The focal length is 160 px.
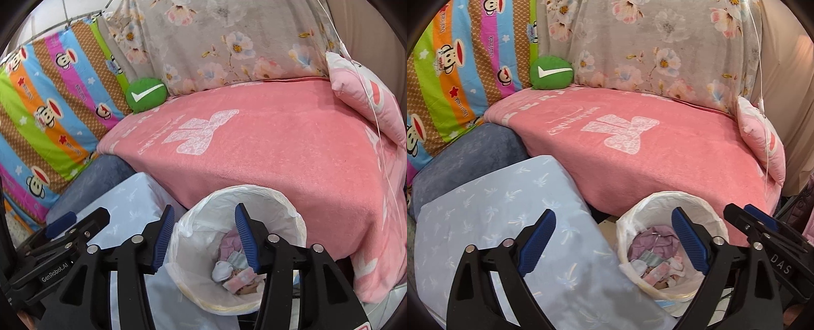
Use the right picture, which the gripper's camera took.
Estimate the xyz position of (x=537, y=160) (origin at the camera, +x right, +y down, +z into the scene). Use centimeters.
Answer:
(-24.0, -1.6, 45.4)

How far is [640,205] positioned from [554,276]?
0.224m

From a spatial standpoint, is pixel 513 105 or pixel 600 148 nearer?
pixel 600 148

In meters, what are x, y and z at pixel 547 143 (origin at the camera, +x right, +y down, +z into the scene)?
(-0.232, -0.080, 0.511)

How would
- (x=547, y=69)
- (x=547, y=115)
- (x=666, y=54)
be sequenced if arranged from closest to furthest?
(x=547, y=115) < (x=666, y=54) < (x=547, y=69)

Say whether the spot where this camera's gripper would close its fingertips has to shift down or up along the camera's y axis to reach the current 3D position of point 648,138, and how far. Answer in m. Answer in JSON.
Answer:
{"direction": "up", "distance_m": 0.121}

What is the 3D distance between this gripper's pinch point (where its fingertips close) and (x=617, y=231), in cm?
17.3

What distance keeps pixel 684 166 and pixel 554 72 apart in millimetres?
1105

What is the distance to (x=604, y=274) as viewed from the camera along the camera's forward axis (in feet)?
0.729

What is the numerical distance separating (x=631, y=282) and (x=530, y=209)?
26.6cm

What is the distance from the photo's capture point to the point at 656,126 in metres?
0.562

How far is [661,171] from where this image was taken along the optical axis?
1.242 feet

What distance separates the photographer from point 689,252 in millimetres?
78

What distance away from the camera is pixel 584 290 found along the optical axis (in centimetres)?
19.4

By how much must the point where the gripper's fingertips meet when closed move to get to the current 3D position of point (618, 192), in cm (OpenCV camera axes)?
(1.4, 4.3, 32.0)

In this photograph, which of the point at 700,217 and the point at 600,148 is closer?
the point at 700,217

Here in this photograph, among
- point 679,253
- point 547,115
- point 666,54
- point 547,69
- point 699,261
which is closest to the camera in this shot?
point 699,261

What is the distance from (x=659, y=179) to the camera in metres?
0.375

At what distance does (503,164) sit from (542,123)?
12.07 inches

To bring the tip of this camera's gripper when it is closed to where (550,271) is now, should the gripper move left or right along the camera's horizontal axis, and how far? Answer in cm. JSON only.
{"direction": "left", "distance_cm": 11.4}

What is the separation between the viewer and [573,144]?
462 millimetres

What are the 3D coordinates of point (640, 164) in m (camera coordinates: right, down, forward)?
(0.066, -0.003, 0.397)

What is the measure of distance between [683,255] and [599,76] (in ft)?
3.722

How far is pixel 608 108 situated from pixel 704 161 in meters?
0.476

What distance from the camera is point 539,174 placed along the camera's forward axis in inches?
16.04

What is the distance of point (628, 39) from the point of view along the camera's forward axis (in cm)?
70.2

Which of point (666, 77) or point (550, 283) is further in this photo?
point (666, 77)
